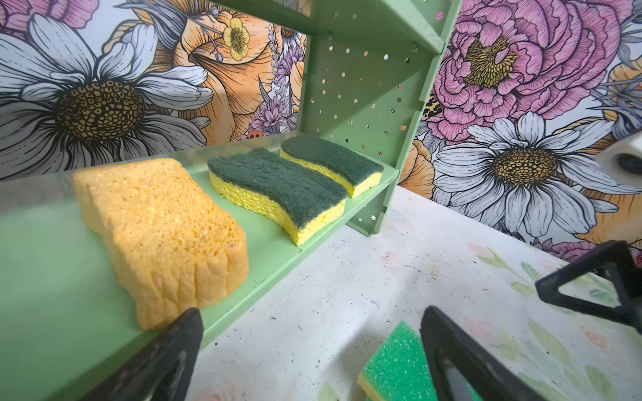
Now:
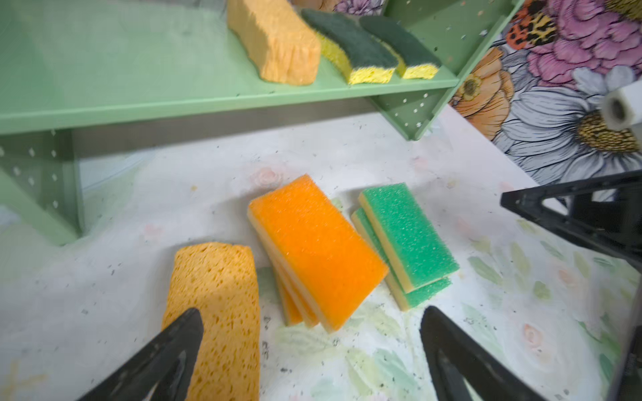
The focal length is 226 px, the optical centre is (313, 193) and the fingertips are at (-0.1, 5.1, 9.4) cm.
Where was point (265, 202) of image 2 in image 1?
out of view
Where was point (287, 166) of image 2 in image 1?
[238, 368]
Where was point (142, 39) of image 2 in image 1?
out of view
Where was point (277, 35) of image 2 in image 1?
[157, 257]
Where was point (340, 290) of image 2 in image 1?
out of view
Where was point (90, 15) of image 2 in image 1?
out of view
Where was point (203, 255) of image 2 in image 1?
out of view
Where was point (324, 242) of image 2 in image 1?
out of view
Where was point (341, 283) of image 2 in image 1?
out of view
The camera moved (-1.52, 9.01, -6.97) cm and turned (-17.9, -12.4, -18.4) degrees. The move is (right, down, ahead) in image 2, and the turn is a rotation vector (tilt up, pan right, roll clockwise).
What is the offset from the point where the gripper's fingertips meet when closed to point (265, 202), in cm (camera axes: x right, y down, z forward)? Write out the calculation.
Same point in image 1: out of view, so can't triangulate
Depth by eye ≈ 19.7 cm
Right of the camera = (x - centre x) × depth / focal length = (265 - 313) × 19.7 / 226 = -4.2 cm
Down from the camera = (y - centre y) × depth / focal length = (202 - 193) × 19.7 / 226 = 0.8 cm
From the fingertips = (right, down, depth) - fingertips = (-4.2, 0.8, 19.7) - (-0.1, 5.1, 9.4) = (-4.1, -4.3, 10.3) cm
If I closed now, would that point be between the fingertips? no
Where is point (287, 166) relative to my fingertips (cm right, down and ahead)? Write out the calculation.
Same point in image 1: (238, 368)
Lens distortion: small, but non-square pixels can throw off triangulation
Depth by eye ≈ 32.0 cm
Right of the camera ≈ -3.7 cm
Down from the camera ≈ -3.5 cm
From the fingertips = (right, down, depth) - fingertips = (-3.7, -3.5, 32.0) - (-0.1, 5.1, 9.4) = (-3.6, -8.6, 22.6) cm
If I closed now, would that point be between the fingertips? no
